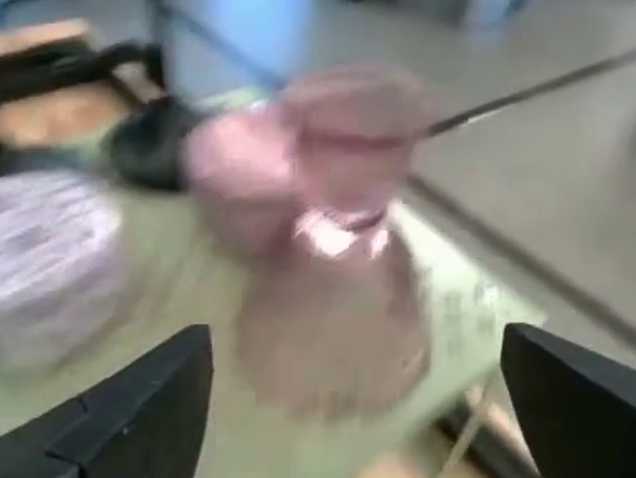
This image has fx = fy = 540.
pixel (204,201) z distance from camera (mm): 201
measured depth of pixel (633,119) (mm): 2423
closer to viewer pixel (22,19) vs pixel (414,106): pixel (414,106)
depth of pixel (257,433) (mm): 162
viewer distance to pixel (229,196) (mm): 190
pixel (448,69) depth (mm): 2670
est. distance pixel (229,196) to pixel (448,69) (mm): 2693
